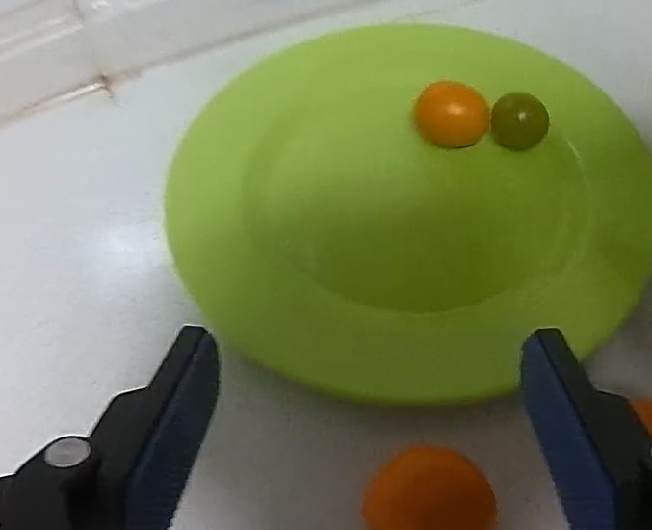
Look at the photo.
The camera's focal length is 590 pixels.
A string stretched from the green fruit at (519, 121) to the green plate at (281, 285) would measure 12.7 centimeters.
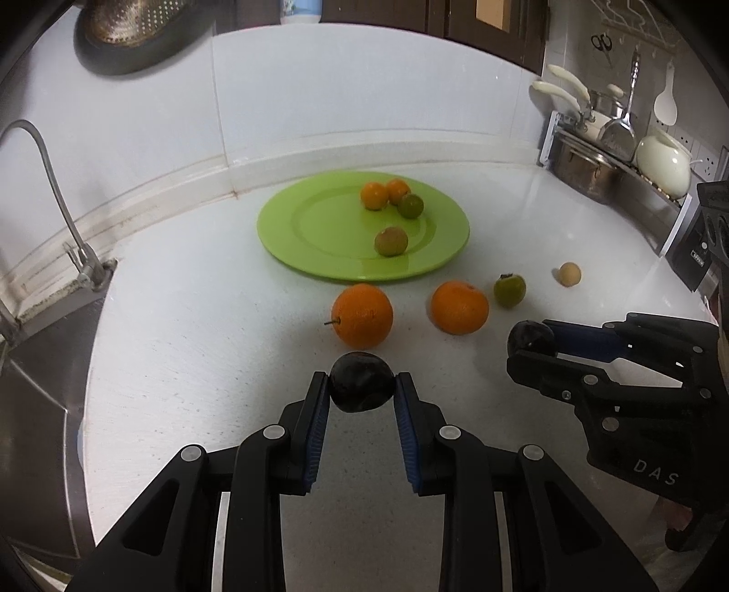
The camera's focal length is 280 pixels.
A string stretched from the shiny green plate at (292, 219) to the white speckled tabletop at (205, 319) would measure 13.7 centimeters.
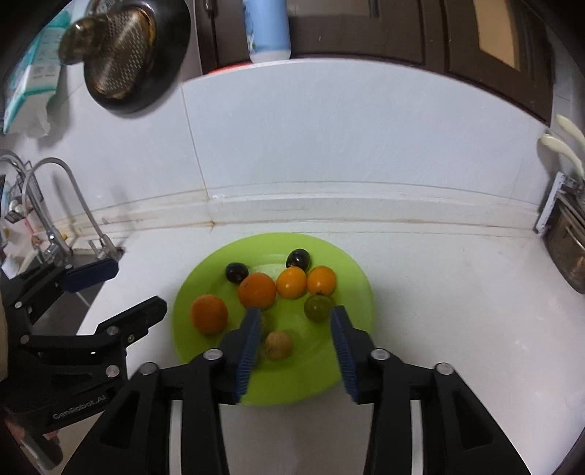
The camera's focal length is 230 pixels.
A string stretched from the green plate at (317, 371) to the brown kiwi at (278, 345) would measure 4.0 centimeters.
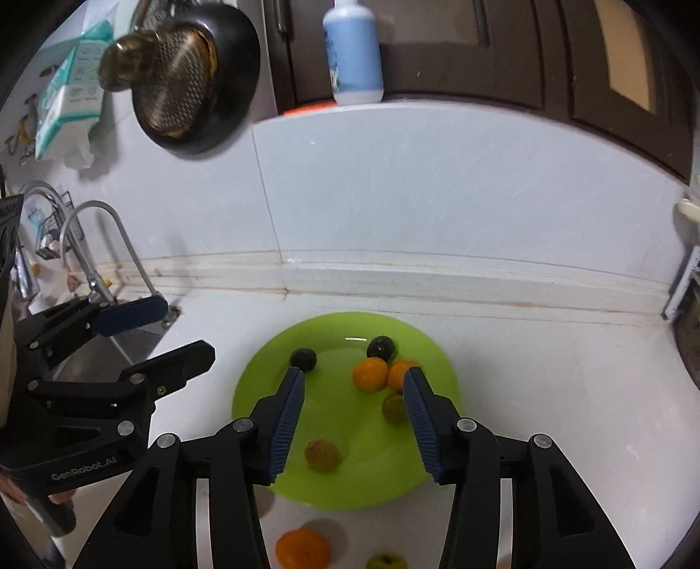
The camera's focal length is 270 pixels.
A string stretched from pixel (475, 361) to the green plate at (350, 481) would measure 18.0 centimeters.
